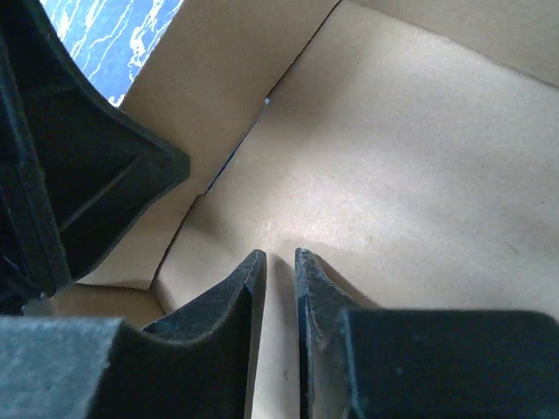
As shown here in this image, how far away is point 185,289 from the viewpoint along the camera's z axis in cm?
19.3

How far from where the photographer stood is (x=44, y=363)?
1.26 inches

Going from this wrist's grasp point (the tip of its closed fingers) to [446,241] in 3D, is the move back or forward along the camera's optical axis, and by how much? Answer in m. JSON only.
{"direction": "back", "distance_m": 0.026}

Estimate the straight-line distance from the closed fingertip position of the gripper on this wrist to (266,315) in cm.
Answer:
2.8

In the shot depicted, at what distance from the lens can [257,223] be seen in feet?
0.573

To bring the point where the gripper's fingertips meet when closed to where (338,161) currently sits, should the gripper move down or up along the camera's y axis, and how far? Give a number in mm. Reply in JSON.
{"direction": "up", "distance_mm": 39}

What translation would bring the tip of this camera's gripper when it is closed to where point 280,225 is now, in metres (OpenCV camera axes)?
(0.001, -0.012, 0.017)

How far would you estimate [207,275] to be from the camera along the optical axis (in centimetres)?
18.6

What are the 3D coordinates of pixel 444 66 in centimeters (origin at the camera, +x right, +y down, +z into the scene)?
(6.2, -5.3, 13.9)

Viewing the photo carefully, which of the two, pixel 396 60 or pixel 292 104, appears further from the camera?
pixel 292 104

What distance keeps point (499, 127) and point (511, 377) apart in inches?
4.53

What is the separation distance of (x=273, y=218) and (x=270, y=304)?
0.037 m

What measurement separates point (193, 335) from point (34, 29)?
7.9 centimetres

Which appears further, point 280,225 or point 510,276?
point 280,225

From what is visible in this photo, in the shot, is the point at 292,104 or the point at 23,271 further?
the point at 292,104

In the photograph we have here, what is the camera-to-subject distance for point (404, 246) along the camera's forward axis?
132 mm

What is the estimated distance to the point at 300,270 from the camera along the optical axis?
0.124 metres

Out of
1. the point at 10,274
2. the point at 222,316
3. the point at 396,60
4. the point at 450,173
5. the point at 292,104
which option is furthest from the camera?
the point at 292,104

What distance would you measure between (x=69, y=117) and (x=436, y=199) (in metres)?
0.119

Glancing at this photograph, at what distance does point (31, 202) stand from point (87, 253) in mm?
41

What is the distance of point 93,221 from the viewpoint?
14.2 cm

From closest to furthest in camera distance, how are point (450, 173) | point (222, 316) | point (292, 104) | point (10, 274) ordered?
point (222, 316) < point (10, 274) < point (450, 173) < point (292, 104)

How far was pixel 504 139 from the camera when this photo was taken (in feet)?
0.395

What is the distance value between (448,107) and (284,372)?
0.118 m

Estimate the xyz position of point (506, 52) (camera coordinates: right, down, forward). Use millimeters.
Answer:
(78, -54, 125)

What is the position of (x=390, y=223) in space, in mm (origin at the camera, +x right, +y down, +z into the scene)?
(41, 5, 137)

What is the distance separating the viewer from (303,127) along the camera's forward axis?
17.0 centimetres
